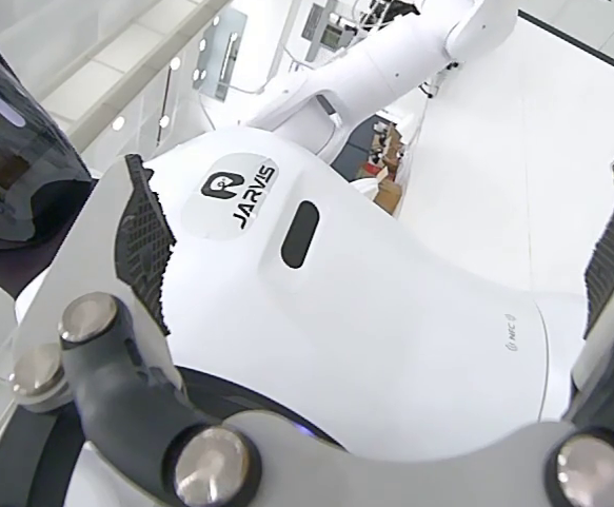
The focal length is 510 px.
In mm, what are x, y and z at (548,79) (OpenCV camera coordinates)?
(1802, -1289, 3524)

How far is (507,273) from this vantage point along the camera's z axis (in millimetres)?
3170

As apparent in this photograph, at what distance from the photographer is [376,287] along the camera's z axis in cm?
46.0

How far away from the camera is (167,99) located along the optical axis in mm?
6156

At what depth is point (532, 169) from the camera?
3391mm

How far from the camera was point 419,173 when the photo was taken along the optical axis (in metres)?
4.957

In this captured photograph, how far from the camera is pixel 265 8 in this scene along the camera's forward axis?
5786mm

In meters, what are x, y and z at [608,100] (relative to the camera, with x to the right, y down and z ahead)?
(1.779, -0.869, 2.700)

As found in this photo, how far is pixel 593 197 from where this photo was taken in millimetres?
2585

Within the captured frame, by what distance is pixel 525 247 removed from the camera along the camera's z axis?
122.51 inches

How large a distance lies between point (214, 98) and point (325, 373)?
627.0 cm

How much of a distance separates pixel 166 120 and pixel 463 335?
6.348 meters

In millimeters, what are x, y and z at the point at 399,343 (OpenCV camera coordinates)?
(73, 75, 443)

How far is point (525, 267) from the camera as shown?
119.07 inches

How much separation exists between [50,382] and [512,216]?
355.9cm

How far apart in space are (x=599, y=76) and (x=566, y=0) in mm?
2469
